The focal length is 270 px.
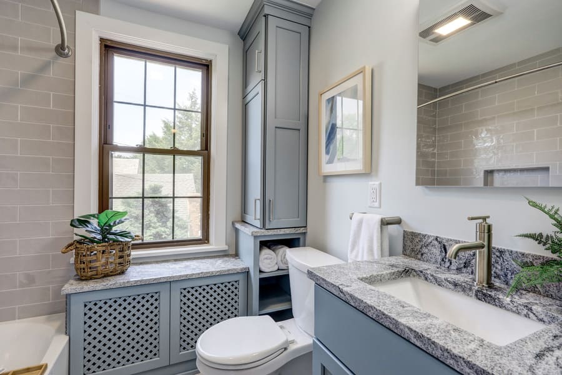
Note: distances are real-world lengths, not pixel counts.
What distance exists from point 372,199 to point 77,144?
188cm

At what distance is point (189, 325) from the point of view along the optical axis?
1.72 metres

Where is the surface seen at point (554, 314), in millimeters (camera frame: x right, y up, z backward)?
(634, -294, -621)

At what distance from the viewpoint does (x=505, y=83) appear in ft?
2.74

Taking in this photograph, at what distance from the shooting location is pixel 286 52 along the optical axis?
1.86 metres

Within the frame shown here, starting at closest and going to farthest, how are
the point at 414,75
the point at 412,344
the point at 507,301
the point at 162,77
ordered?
the point at 412,344 → the point at 507,301 → the point at 414,75 → the point at 162,77

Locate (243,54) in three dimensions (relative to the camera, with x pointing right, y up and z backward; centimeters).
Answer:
(-31, 110, -222)

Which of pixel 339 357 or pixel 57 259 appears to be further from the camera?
pixel 57 259

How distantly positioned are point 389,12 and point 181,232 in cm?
195

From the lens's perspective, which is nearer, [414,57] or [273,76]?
[414,57]

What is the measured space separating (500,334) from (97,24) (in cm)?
258

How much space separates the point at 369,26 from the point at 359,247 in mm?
1117

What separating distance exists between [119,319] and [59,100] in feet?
4.69

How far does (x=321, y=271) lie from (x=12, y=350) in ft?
6.07

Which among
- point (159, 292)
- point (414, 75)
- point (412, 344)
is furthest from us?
point (159, 292)

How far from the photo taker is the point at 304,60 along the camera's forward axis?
1911mm

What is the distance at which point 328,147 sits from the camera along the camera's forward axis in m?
1.66

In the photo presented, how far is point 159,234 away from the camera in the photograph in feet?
6.72

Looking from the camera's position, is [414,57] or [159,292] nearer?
[414,57]

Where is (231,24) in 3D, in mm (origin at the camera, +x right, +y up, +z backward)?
(-388, 1277, -2092)

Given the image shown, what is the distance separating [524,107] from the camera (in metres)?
0.78

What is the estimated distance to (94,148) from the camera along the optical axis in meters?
1.83

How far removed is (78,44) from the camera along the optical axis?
69.3 inches
